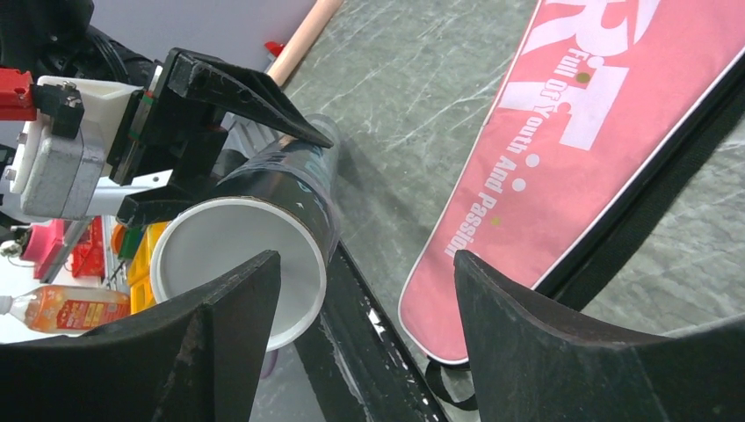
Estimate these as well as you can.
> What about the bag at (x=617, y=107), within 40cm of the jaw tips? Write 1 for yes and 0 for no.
1
